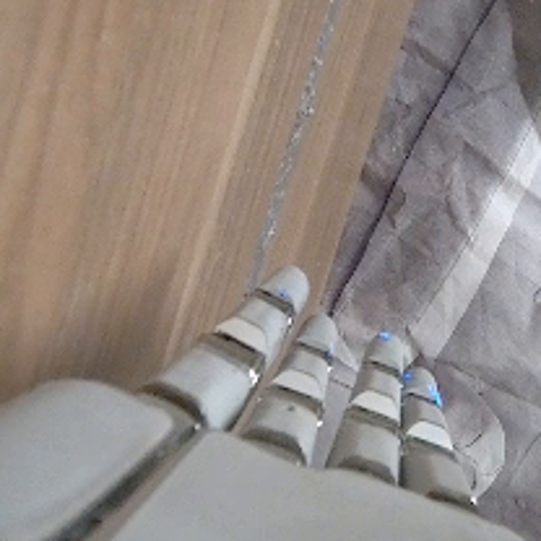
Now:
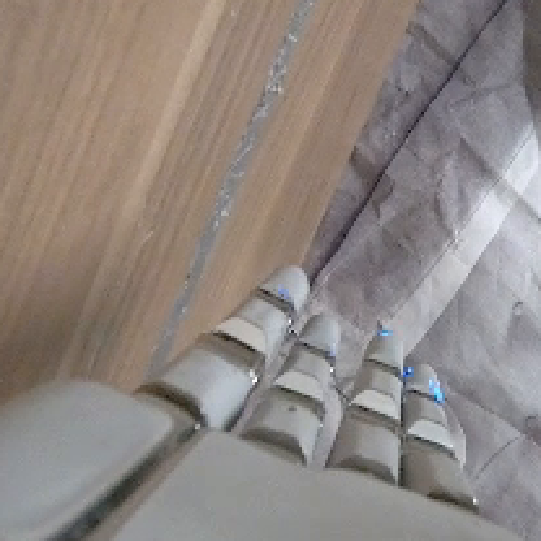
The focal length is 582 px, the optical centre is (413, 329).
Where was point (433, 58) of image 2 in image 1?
[429, 70]
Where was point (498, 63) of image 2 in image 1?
[491, 66]
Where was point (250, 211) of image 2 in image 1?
[289, 230]
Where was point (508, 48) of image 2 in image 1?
[499, 50]
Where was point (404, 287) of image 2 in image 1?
[426, 291]
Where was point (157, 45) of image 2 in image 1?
[226, 76]
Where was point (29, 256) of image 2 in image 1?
[139, 276]
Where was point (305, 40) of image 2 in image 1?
[328, 62]
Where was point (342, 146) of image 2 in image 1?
[355, 163]
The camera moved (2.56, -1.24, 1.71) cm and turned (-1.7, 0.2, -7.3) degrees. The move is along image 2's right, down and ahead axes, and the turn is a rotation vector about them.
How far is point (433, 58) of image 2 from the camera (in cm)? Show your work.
Match in image 1: (429, 70)
Lens distortion: small, but non-square pixels can throw off triangulation
Depth by eye: about 52.9 cm
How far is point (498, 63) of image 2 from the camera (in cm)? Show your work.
Match in image 1: (491, 66)
Lens distortion: small, but non-square pixels can throw off triangulation
Depth by eye: about 53.5 cm
